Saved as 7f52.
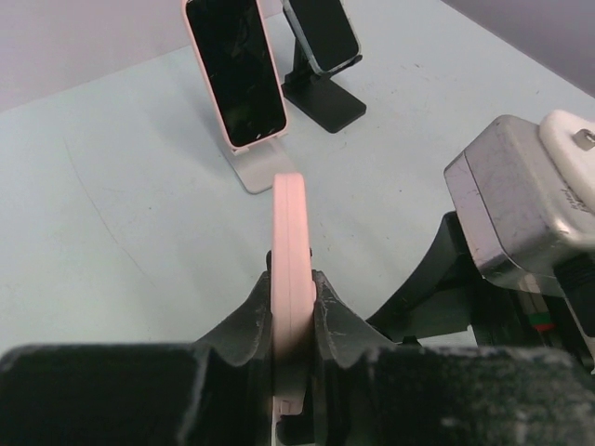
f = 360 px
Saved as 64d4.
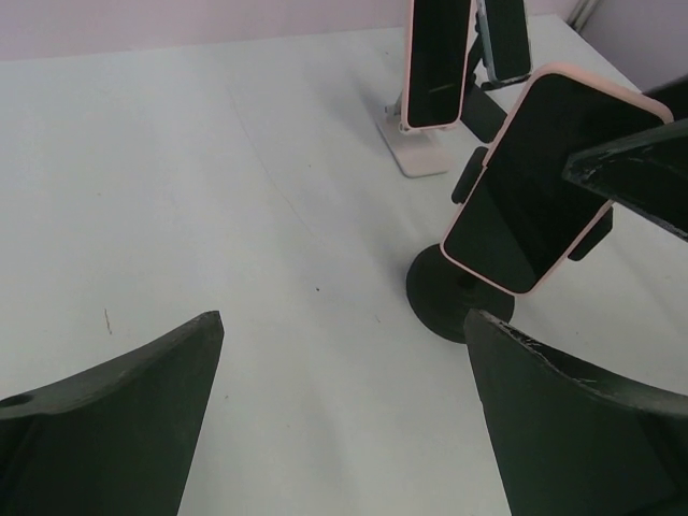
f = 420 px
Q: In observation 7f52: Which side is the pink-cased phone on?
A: Left.
